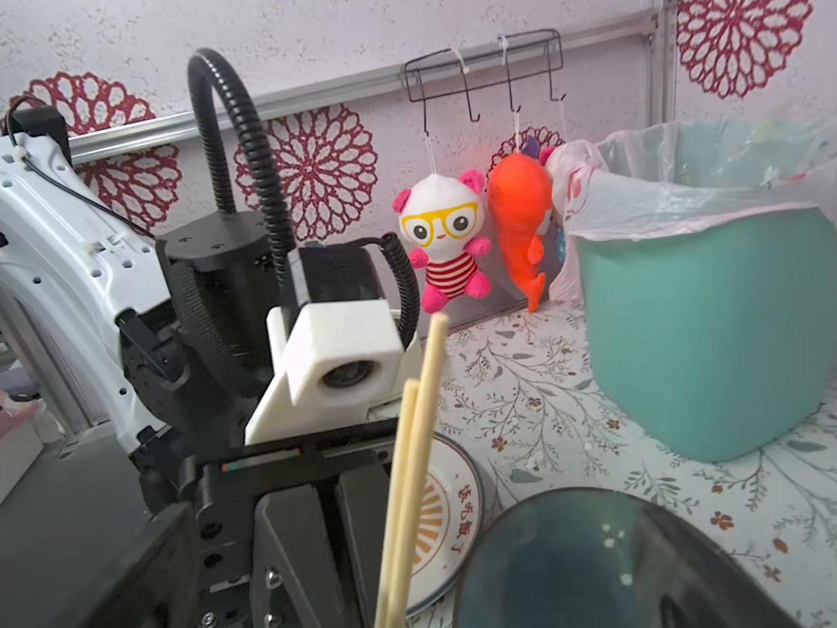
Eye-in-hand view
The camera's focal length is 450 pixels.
### Gust hitting the lined teal bin seen at (716, 310) on its centre-facing side: would it move right or left in the photo?
right

### Hit the lined teal bin seen at (716, 310) from its left side, as seen in the image: would it move toward the picture's middle?
no

